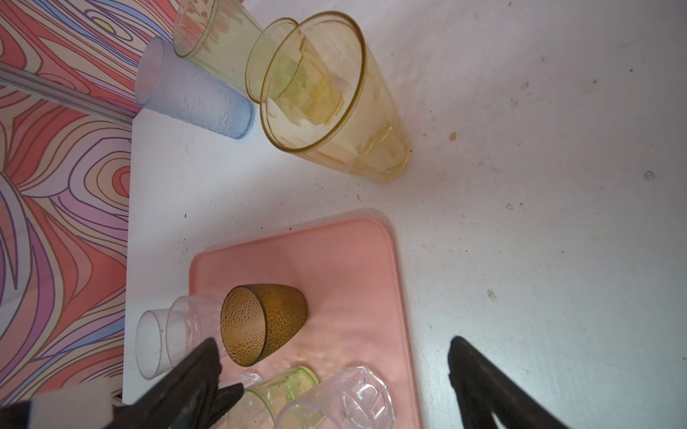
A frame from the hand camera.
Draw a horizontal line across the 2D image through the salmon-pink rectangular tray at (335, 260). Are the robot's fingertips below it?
yes
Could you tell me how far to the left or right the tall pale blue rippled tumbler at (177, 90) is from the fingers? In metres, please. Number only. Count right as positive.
-0.184
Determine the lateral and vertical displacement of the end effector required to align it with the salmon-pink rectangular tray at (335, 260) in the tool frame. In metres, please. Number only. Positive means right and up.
[0.009, -0.086]
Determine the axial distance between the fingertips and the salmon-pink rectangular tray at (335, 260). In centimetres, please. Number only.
16.8
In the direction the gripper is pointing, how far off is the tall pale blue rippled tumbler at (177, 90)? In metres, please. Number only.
0.271
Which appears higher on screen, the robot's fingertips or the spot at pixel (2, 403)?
the robot's fingertips
